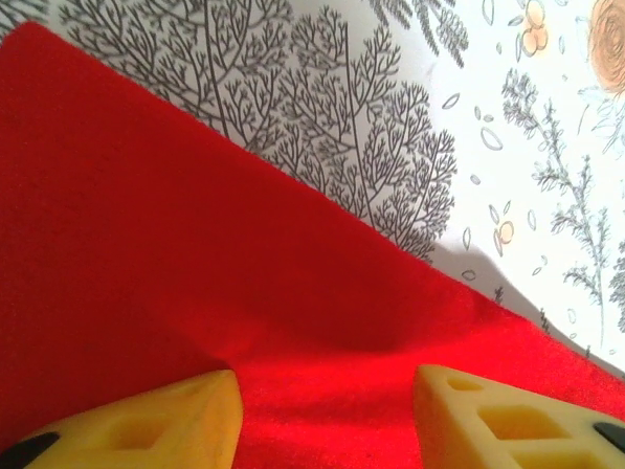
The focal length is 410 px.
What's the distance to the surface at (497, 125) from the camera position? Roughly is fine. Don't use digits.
One hundred twenty-nine millimetres.
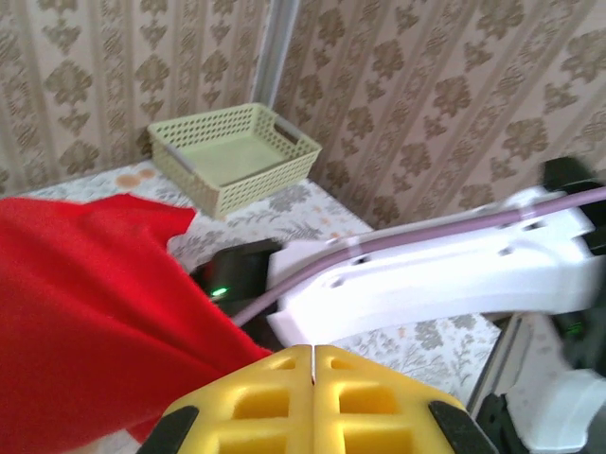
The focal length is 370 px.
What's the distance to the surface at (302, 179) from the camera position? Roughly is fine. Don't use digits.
Eight hundred thirty millimetres.
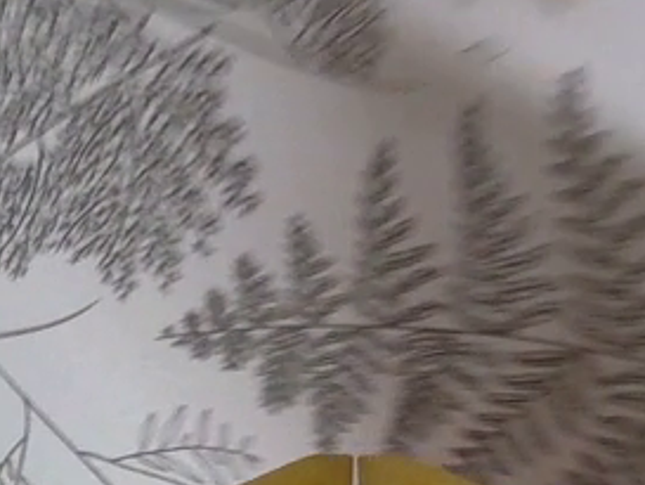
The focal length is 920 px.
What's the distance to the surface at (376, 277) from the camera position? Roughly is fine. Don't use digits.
One hundred seventy-three millimetres.
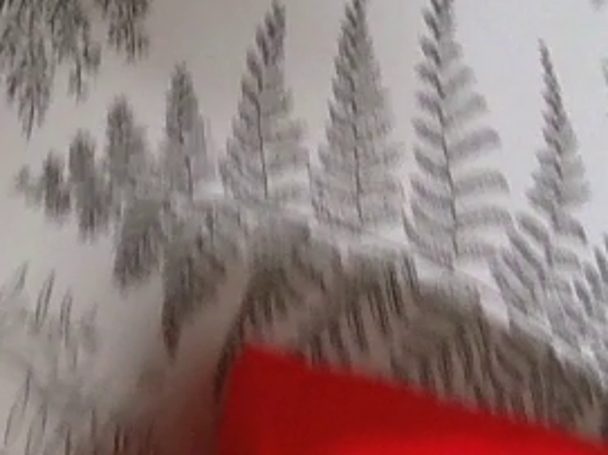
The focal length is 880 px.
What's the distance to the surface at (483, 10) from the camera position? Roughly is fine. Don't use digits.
One hundred seventy-seven millimetres.
